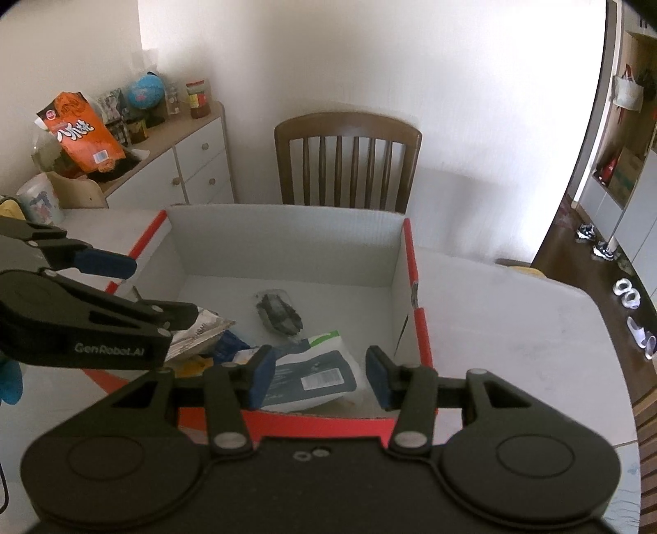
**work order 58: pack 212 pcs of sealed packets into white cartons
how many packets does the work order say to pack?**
212 pcs

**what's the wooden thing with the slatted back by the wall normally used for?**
sitting on

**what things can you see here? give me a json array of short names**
["open box", "wooden chair", "table", "robot gripper", "plastic packets", "orange snack bag", "jar", "white cabinet", "shoes", "hanging bag"]

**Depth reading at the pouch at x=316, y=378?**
Around 238mm

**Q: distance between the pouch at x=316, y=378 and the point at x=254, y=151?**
Around 1022mm

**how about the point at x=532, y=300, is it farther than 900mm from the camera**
No

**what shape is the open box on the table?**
it's rectangular with an open top.

